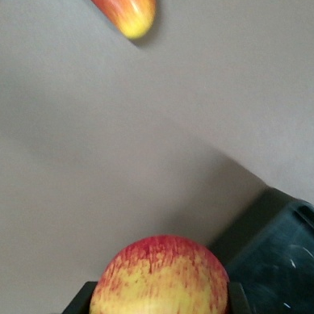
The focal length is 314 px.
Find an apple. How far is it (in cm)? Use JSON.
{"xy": [158, 310], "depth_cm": 12.2}
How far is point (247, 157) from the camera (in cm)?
41.5
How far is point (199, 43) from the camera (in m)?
0.374
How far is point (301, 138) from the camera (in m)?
0.409
